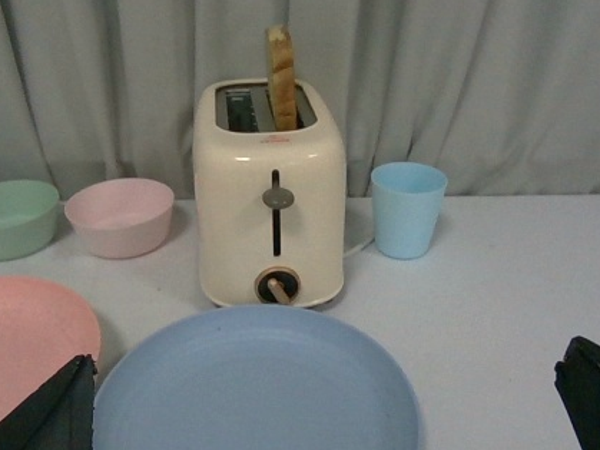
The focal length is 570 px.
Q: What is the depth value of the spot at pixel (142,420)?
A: 40.3 centimetres
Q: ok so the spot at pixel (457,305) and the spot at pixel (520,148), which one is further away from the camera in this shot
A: The spot at pixel (520,148)
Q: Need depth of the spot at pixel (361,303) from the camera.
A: 55.0 centimetres
